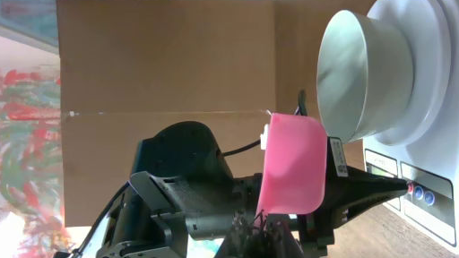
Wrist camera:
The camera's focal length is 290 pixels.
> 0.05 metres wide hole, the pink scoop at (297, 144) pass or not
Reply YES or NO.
YES
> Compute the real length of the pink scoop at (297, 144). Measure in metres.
Somewhere around 0.04 metres.
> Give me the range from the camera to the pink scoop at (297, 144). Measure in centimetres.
Close to 11 centimetres.
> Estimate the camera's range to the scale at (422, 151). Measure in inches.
The depth is 10 inches.
